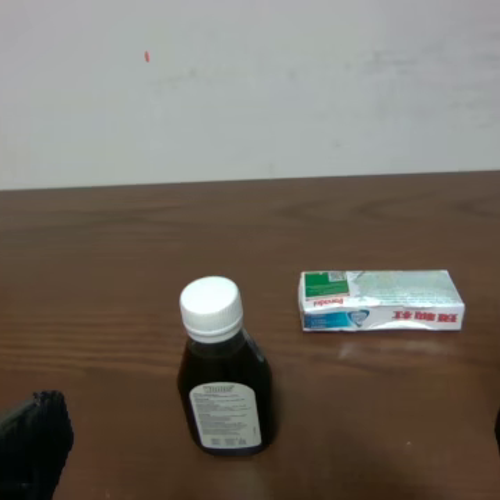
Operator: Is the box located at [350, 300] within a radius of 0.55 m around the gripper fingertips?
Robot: Yes
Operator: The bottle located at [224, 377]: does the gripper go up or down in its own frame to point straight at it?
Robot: Down
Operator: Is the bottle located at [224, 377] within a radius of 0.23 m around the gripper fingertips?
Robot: Yes
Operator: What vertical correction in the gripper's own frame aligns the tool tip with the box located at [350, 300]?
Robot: Down: 0.109 m
